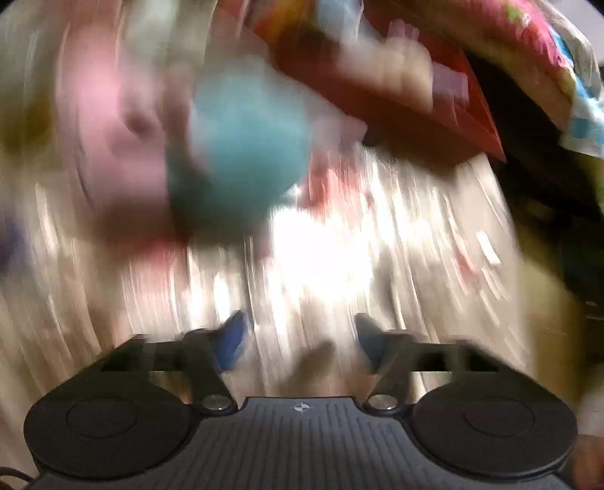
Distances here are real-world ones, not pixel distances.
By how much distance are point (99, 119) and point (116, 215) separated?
0.203 feet

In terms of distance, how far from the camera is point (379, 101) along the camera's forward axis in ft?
0.645

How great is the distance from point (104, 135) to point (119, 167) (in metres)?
0.020

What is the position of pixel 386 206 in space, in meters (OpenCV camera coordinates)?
(0.073, -0.041, 0.233)

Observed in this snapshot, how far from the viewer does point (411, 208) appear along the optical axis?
24.3cm

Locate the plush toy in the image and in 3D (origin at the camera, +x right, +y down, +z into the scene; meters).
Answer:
[245,140], at (-0.026, -0.054, 0.125)

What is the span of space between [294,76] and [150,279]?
0.175 meters

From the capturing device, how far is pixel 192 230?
0.172 meters

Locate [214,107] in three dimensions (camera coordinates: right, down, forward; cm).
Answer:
(-4.2, -7.1, 11.9)

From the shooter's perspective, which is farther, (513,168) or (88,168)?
(513,168)

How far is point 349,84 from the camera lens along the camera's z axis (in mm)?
185

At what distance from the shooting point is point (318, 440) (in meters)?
0.049

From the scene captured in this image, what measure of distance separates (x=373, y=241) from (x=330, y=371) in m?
0.104

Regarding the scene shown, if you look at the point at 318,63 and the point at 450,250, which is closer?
the point at 318,63

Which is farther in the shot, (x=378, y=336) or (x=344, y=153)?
(x=344, y=153)

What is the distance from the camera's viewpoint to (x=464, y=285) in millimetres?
241

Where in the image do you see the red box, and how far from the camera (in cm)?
(434, 113), 19.6 cm

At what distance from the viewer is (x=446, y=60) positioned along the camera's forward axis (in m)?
0.283

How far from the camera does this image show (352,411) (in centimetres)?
5.8
